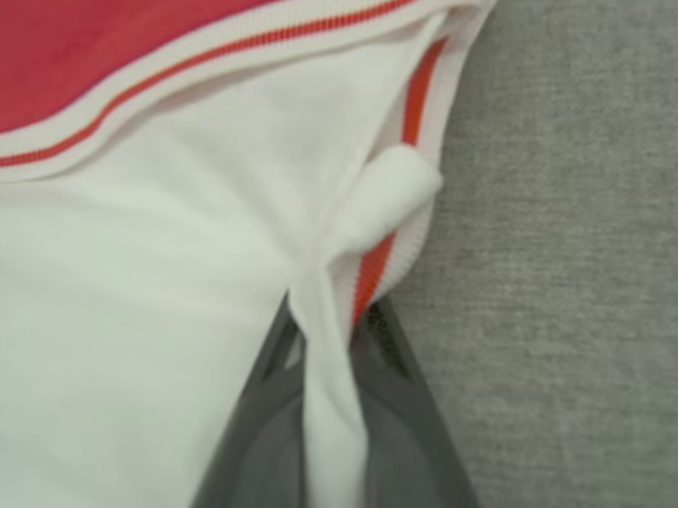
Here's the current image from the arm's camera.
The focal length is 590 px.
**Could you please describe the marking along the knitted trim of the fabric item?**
The knitted trim has a single stripe running lengthwise along it.

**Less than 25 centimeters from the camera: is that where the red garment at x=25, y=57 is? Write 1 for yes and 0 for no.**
1

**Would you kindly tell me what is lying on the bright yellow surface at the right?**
The surface is grey, not yellow; fabric lies on it.

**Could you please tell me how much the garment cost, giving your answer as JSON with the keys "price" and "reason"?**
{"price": null, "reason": "The cost of the garment cannot be determined from the photo."}

